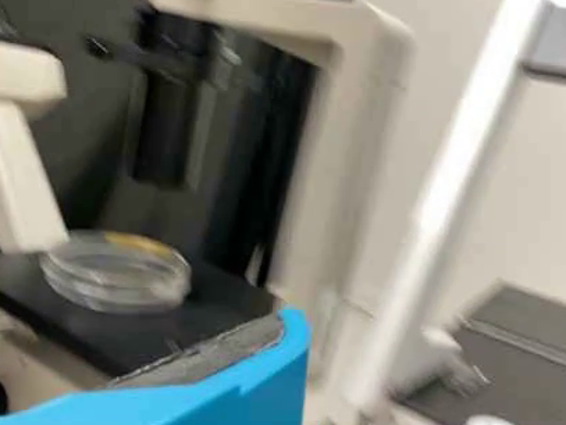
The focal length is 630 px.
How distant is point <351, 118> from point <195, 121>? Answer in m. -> about 0.119 m
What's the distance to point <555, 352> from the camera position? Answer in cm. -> about 58.6 cm
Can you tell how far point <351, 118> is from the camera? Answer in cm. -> about 30.8 cm
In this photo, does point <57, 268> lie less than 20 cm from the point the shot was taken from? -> no
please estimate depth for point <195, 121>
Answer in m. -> about 0.389 m
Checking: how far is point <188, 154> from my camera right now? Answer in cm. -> about 39.2 cm
